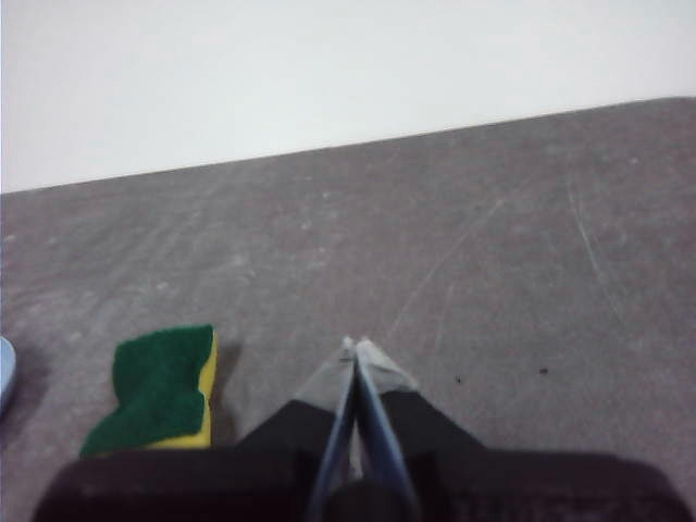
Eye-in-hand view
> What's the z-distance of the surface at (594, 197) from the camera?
The surface at (594, 197) sits about 495 mm away.
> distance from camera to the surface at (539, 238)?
Close to 444 mm.
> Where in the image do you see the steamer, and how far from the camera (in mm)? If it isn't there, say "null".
null
